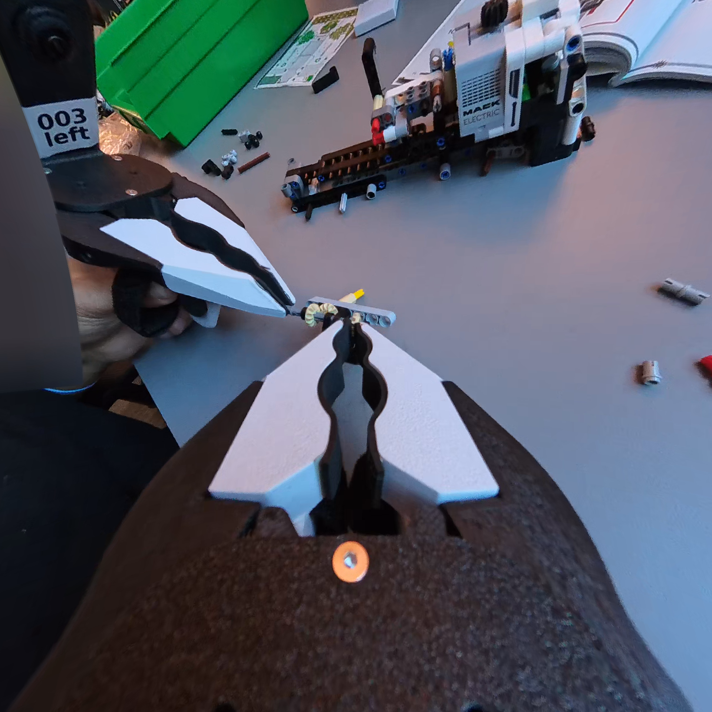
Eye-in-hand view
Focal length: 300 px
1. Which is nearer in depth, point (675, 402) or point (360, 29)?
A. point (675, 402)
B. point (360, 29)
A. point (675, 402)
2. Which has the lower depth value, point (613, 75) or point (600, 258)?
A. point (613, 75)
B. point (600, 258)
B. point (600, 258)
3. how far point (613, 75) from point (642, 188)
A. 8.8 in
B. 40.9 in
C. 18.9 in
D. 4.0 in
D. 4.0 in
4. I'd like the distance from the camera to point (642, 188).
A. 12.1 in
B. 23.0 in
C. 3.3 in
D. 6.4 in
D. 6.4 in
